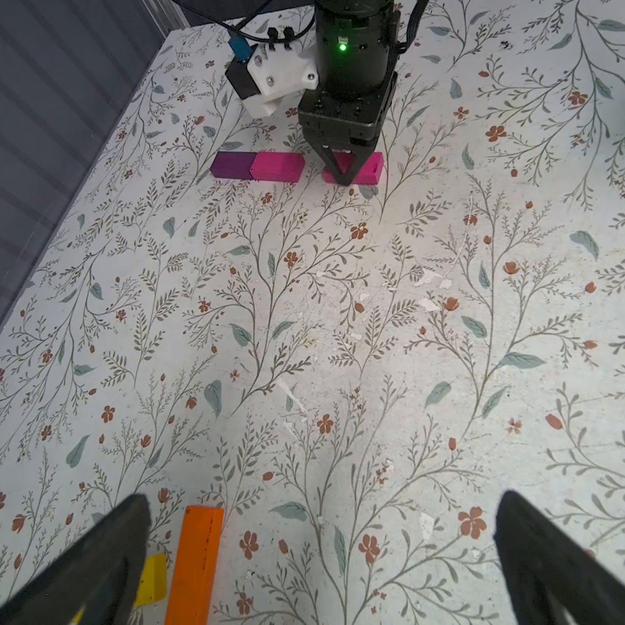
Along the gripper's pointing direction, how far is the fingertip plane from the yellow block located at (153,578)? Roughly 0.094 metres.
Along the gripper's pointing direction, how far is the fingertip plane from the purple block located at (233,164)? Roughly 0.392 metres.
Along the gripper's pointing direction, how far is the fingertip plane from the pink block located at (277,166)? Roughly 0.365 metres.
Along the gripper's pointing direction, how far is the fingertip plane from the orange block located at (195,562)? Roughly 0.096 metres.
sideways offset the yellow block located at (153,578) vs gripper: Left by 0.130 metres.
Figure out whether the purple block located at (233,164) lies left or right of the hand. Left.
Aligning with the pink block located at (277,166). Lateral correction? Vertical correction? Left by 0.048 metres and up by 0.044 metres.
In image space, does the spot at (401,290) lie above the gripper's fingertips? Yes.
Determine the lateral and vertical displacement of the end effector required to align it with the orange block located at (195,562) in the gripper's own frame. Left by 0.095 metres and down by 0.194 metres.
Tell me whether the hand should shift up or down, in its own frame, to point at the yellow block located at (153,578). Down.
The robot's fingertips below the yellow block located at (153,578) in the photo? No.
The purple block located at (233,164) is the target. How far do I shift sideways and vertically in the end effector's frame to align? Left by 0.104 metres and up by 0.044 metres.
